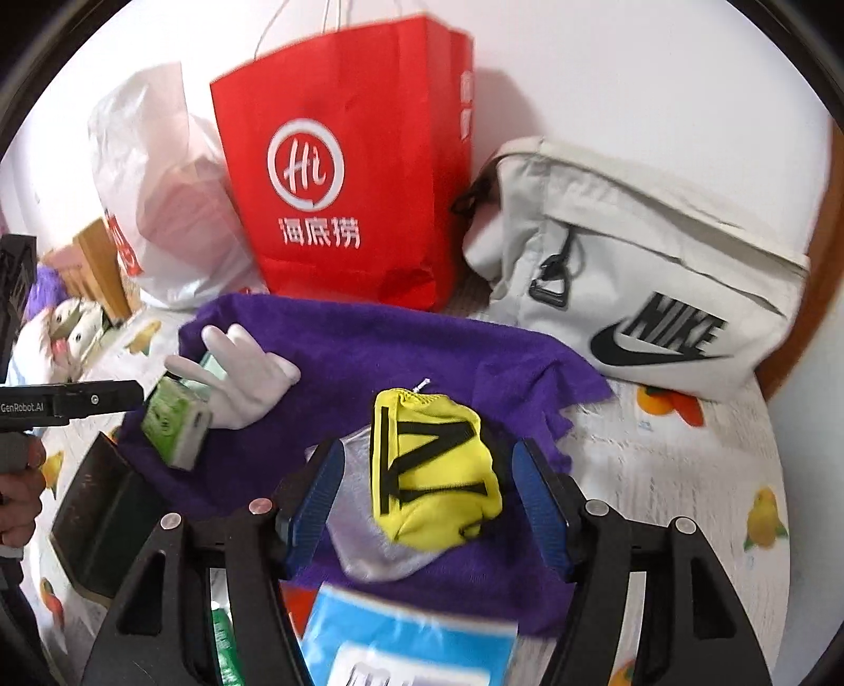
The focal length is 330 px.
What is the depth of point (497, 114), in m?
0.257
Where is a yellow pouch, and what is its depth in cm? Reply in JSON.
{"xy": [435, 484], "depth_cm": 17.9}
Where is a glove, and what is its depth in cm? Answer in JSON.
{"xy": [259, 377], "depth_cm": 23.4}
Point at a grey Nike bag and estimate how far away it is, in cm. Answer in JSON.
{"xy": [672, 289], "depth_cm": 18.8}
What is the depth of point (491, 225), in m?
0.262
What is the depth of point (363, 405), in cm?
24.5
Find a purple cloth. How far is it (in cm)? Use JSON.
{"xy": [517, 377], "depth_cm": 23.4}
